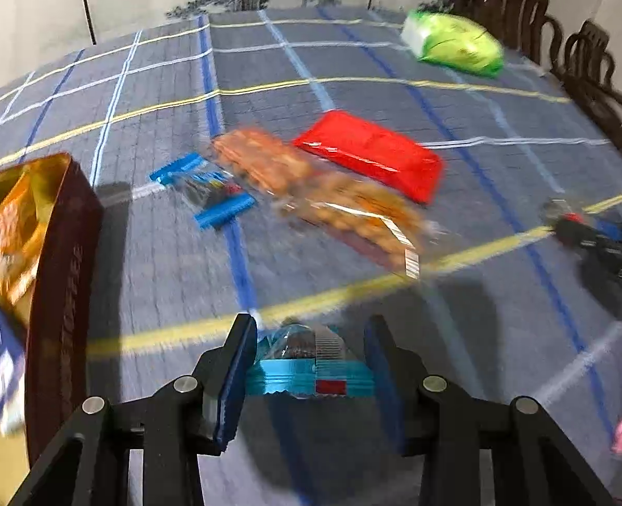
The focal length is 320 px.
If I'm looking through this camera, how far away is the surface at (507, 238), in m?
It's about 0.209 m away.
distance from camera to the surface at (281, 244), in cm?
18.9 cm.
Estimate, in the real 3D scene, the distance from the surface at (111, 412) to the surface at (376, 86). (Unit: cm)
Roughly 34.3 cm in a straight line.
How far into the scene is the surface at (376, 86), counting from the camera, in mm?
300 mm.
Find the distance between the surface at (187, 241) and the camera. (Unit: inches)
Depth: 7.2 in.
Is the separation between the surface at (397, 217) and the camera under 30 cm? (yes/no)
Yes
